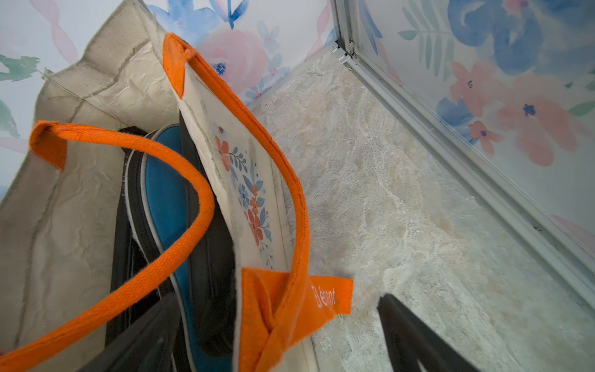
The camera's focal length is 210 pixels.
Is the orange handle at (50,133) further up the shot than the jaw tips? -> Yes.
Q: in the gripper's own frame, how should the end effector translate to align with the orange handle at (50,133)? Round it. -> Left: 0.23 m and up: 0.04 m.
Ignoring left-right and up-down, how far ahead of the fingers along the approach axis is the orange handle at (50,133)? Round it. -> Approx. 0.14 m.
